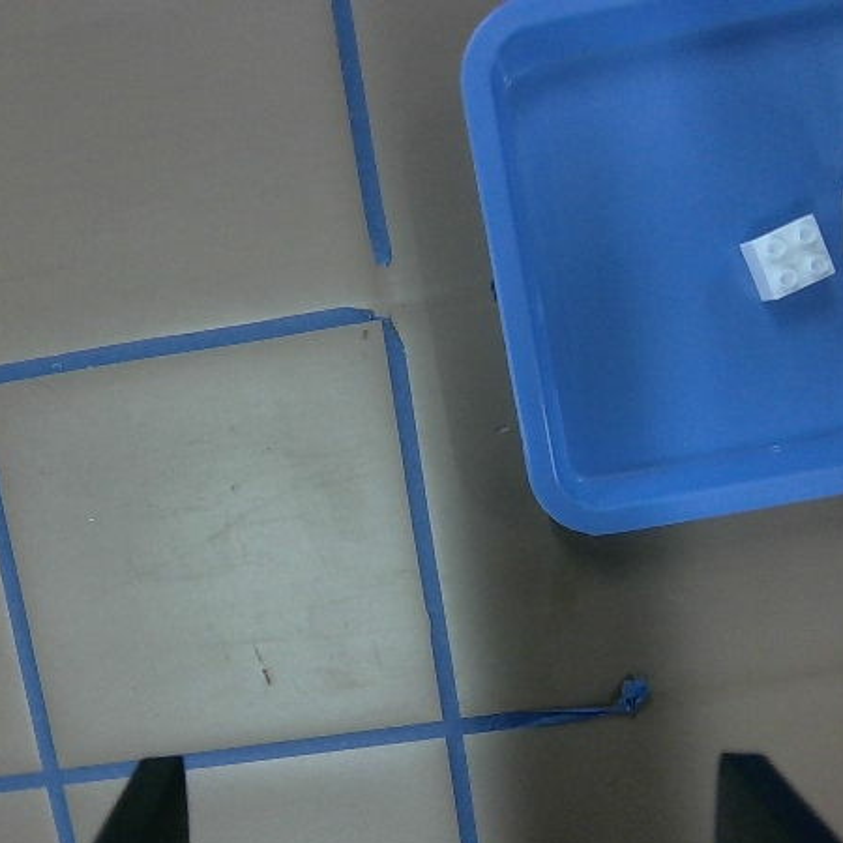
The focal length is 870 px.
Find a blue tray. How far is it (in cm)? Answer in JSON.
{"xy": [649, 135], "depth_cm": 44.6}
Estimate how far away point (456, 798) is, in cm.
50.3
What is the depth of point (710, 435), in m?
0.47
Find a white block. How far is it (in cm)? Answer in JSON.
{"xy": [789, 261], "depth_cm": 43.3}
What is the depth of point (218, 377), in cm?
47.9
